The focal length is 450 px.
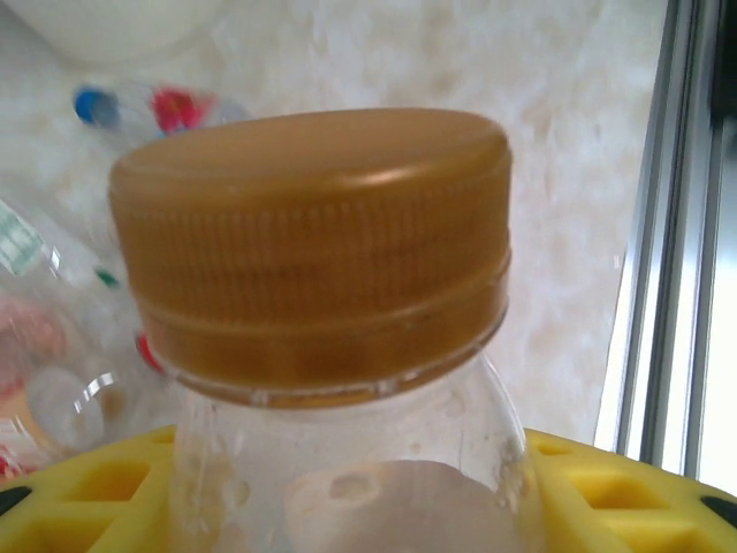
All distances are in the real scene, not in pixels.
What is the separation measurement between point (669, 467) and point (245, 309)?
28.1cm

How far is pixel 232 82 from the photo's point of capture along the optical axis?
1.308ft

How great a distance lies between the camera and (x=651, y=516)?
59mm

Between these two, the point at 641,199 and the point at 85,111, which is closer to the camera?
the point at 641,199

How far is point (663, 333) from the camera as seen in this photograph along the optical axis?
0.269 meters

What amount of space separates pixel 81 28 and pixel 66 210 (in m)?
0.155

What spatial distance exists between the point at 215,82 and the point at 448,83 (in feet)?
0.672

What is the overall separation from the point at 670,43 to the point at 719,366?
242 millimetres

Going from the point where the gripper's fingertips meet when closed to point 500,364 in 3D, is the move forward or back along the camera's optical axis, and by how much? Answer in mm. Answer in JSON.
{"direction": "forward", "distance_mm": 186}

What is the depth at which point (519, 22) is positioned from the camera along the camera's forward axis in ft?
1.199

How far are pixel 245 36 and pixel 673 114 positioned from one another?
1.176ft

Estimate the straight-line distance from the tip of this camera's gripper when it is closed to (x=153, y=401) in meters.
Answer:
0.266

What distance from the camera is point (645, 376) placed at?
26.3cm

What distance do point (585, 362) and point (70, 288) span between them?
34.4 centimetres

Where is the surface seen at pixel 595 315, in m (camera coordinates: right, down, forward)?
(0.146, 0.022, 0.280)

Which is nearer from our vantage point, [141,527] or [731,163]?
[141,527]

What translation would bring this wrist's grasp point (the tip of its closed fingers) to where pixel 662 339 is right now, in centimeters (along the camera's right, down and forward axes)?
(18.0, 0.1, 17.5)

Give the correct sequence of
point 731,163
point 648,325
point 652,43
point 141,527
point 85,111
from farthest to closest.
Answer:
point 85,111
point 652,43
point 731,163
point 648,325
point 141,527

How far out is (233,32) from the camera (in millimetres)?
419

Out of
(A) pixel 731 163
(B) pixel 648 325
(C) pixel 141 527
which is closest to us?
(C) pixel 141 527

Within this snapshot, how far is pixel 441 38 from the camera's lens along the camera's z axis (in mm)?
374

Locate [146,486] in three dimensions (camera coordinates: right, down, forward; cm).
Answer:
(-3.1, 3.0, 6.5)

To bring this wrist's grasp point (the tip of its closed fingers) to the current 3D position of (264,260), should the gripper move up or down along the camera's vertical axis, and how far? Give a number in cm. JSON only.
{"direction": "up", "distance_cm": 3.6}

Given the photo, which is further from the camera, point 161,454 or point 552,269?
point 552,269

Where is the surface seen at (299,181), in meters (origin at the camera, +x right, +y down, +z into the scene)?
(-0.007, -0.011, 0.051)

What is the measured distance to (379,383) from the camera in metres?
0.060

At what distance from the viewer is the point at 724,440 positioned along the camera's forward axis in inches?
9.61
